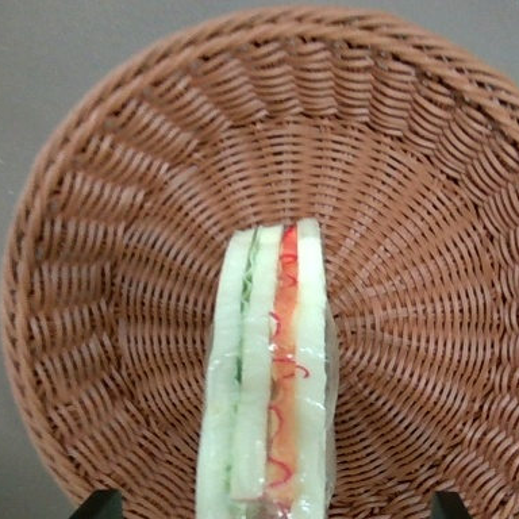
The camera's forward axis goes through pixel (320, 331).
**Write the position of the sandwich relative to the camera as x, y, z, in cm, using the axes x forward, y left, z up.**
(20.6, 2.0, -2.4)

